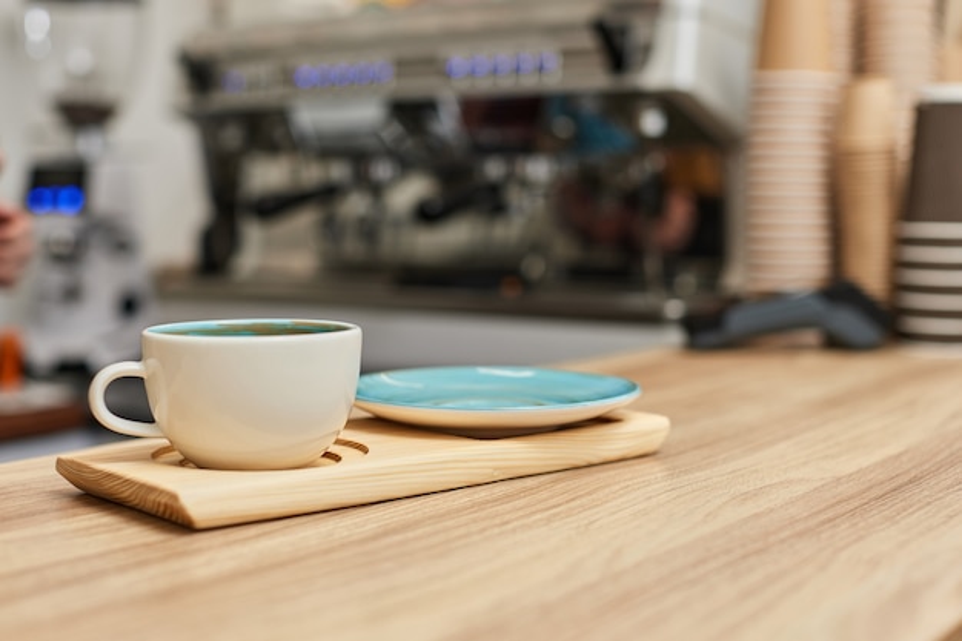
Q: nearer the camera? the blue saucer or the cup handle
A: cup handle
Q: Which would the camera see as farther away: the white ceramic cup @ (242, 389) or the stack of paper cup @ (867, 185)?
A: stack of paper cup
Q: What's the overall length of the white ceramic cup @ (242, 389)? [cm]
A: 12.3
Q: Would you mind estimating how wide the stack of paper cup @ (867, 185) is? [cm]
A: 5.4
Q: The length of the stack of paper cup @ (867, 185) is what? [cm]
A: 20.1
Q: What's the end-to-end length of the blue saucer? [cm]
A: 15.6
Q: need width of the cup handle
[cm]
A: 3.0
